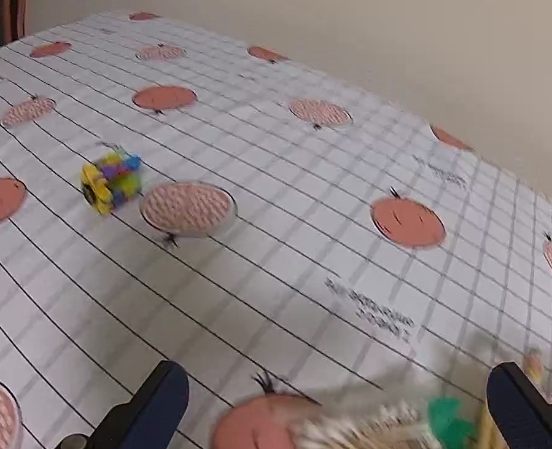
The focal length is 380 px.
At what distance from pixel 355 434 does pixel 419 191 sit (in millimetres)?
255

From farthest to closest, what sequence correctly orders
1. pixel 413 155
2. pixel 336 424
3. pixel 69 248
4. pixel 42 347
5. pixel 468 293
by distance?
pixel 413 155
pixel 468 293
pixel 69 248
pixel 42 347
pixel 336 424

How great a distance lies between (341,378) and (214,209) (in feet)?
0.505

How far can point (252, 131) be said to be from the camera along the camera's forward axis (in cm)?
37.0

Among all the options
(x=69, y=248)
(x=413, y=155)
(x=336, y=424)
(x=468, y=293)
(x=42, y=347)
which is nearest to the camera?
(x=336, y=424)

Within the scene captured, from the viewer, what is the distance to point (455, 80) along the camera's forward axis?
0.443 meters

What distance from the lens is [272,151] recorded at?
1.149 ft

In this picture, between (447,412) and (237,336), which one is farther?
(237,336)

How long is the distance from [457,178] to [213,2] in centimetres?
51.5

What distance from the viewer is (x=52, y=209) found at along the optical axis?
0.848 ft

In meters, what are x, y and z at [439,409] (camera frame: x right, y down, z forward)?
(0.085, 0.098, 0.169)

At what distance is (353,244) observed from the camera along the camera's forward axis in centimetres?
28.2

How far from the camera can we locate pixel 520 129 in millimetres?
420

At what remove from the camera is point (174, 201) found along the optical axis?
283 mm

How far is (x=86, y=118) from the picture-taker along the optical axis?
1.144 ft

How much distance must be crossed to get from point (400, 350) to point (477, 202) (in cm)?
21.7

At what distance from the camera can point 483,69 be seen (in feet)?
1.360

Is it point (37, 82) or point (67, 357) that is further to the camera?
point (37, 82)

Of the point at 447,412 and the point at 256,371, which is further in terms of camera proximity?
the point at 256,371

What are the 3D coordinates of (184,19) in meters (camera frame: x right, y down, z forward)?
(-0.188, -0.392, 0.636)

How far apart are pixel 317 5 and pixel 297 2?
3.4 centimetres

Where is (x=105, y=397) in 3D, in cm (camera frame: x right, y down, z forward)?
(-9.5, 8.9, 17.3)

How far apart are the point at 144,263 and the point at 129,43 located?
431 mm
